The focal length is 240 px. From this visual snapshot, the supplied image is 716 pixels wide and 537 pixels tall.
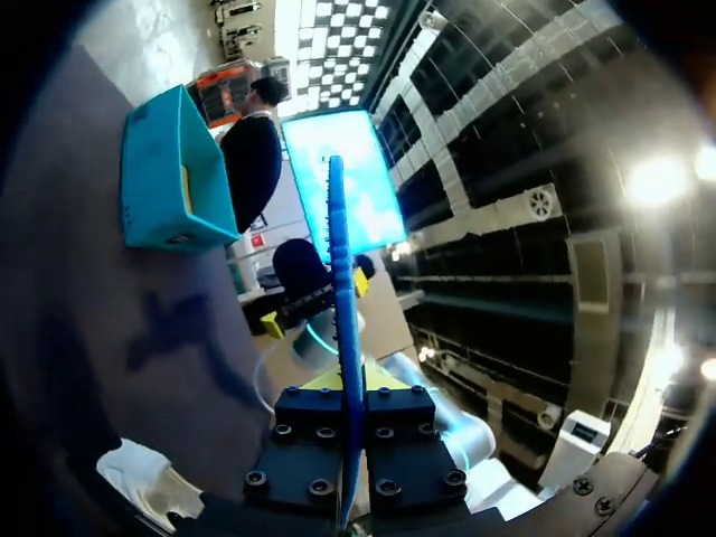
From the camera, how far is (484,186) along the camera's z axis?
4.008m

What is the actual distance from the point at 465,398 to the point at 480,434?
23.330 feet

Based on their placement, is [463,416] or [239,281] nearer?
[463,416]

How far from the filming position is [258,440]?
1.710ft

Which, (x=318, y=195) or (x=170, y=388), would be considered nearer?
(x=170, y=388)

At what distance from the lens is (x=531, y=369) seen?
3.657 metres

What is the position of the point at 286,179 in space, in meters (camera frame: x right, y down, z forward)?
(-0.757, -1.033, 2.373)

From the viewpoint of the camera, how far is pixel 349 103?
5.945m

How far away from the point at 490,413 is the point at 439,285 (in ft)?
13.197

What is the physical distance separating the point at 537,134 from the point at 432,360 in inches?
269.82

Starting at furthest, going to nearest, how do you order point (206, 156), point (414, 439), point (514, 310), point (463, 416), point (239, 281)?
point (514, 310) > point (239, 281) > point (206, 156) > point (463, 416) > point (414, 439)

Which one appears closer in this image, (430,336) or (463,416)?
(463,416)

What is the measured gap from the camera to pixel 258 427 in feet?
1.878

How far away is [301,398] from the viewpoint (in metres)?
0.077

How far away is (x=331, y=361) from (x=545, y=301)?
15.236 ft

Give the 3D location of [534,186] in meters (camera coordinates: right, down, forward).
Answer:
(3.100, -1.526, 3.050)

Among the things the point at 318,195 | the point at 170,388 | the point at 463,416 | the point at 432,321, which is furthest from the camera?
the point at 432,321

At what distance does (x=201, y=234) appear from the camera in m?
0.413

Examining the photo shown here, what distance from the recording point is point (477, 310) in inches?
194.65

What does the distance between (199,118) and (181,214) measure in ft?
1.051

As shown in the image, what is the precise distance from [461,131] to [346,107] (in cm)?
397.9

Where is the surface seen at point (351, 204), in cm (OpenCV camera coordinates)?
(-2.8, -46.3, 152.8)

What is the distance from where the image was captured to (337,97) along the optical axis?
5593mm
